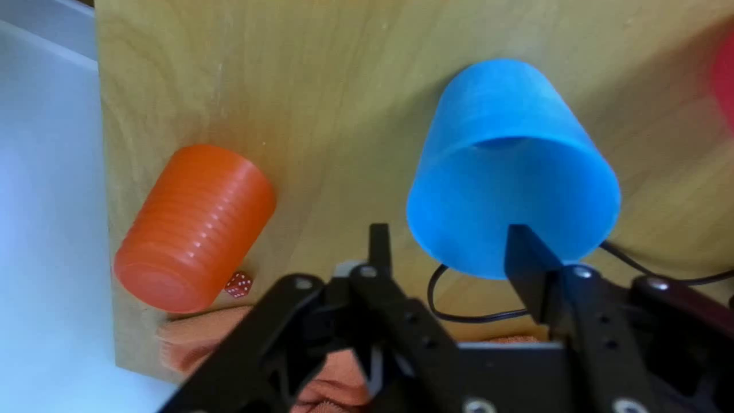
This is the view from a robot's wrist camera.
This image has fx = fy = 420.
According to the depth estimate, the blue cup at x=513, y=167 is 9 inches from the camera.
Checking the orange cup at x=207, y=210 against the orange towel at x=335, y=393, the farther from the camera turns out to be the orange towel.
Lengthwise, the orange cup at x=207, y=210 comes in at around 4 inches.
